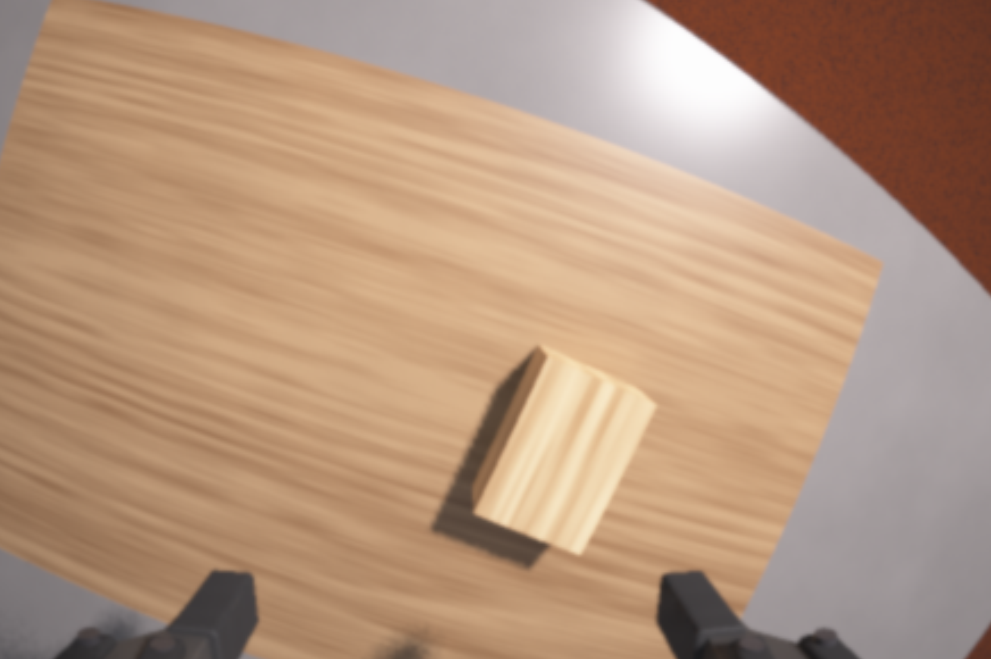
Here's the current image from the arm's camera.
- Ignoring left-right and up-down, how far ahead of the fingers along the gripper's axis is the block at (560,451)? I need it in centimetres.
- Approx. 8.3 centimetres
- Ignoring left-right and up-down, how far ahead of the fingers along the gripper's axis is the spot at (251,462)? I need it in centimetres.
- Approx. 11.1 centimetres
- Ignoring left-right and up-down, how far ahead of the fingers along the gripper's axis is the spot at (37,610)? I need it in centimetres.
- Approx. 11.3 centimetres
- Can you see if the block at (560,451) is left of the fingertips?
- No
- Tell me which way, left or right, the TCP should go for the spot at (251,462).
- Left
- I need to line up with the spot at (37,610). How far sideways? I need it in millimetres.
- 190 millimetres to the left
